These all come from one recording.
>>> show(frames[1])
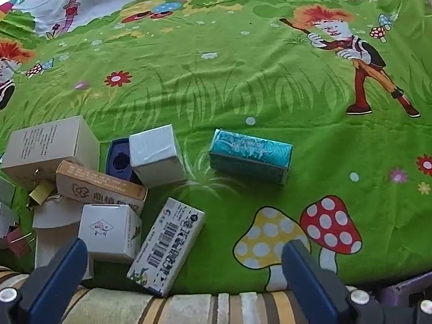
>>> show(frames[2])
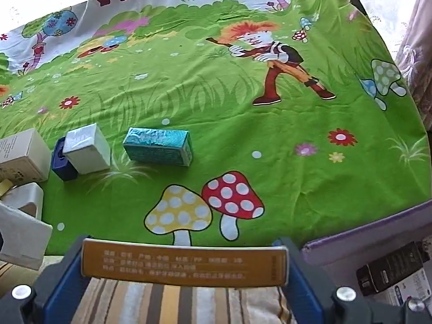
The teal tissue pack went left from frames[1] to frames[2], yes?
yes
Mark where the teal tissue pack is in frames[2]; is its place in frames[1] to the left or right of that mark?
right
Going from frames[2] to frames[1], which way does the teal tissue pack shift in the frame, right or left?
right
